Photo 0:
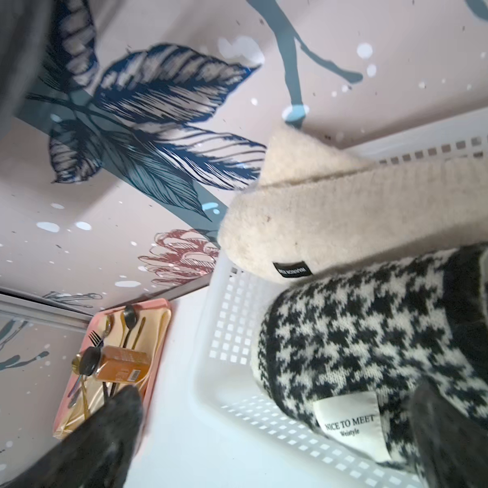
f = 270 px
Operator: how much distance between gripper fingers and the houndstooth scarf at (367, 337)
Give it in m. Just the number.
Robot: 0.118
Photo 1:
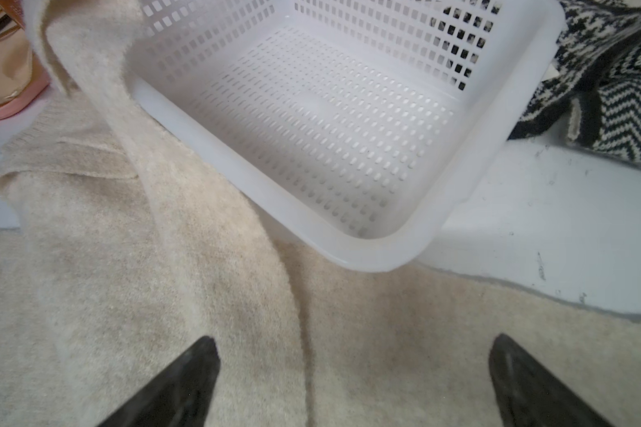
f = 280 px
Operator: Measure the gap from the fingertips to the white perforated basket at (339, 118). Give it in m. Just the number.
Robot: 0.242
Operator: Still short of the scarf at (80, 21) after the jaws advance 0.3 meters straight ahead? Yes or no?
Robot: no
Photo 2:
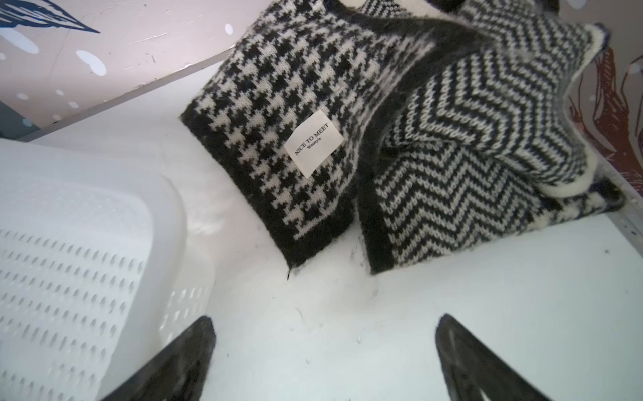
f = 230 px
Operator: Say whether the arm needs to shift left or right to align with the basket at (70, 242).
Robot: left
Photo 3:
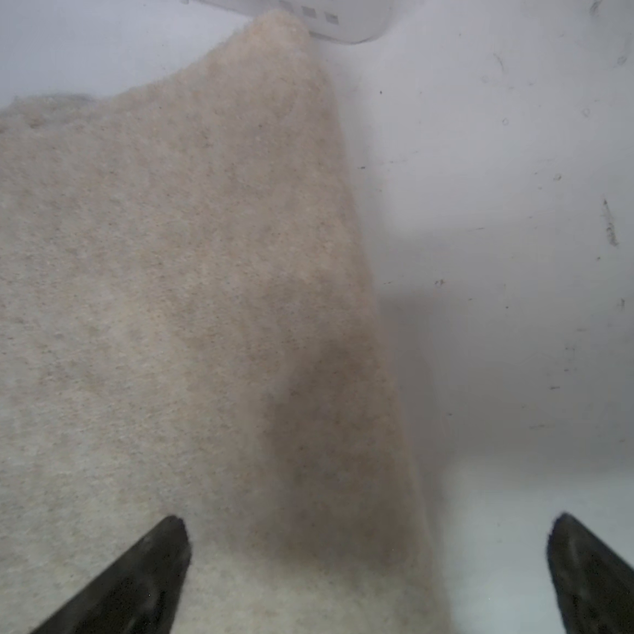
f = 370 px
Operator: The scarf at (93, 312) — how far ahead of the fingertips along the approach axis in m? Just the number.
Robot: 0.066
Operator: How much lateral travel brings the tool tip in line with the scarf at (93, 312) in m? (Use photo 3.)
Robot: 0.104 to the left
